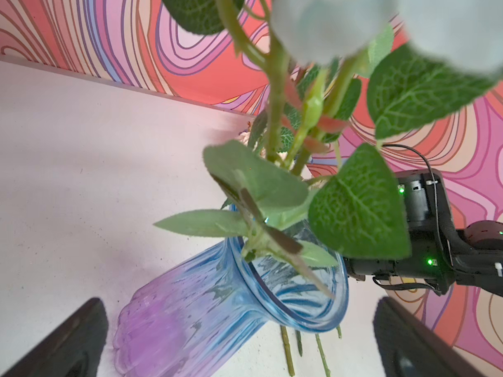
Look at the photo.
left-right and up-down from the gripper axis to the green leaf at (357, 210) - right: 3.3 cm, then up: 4.1 cm
